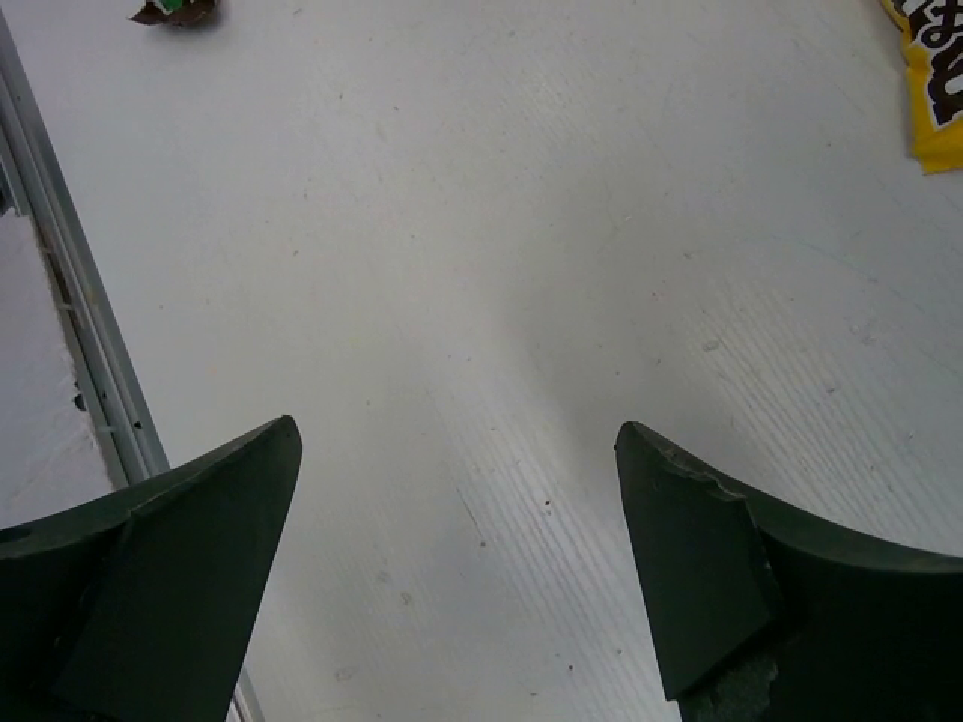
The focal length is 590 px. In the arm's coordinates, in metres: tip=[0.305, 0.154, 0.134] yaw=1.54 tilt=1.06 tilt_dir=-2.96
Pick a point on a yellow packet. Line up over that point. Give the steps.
Yellow packet: pixel (930, 23)
Spot straight below the gripper: (559, 443)
Offset right in the image: about 0.140 m
Offset up in the image: about 0.147 m
Image right, in the arm's axes = (cos(yaw), sin(yaw)) = (cos(1.54), sin(1.54)) = (0.031, 1.000)
Image up, in the arm's axes = (-sin(yaw), cos(yaw)) = (-1.000, 0.031)
Move = offset right * image right + offset up * image up = 0.140 * (0.031, 1.000) + 0.147 * (-1.000, 0.031) = (-0.143, 0.145) m
Goal = tip + move = (0.305, 0.154) + (-0.143, 0.145) = (0.162, 0.299) m
Length of the move = sqrt((-0.143)^2 + 0.145^2) = 0.204 m
Lined up already (within 0.02 m)? 0.204 >= 0.02, so no
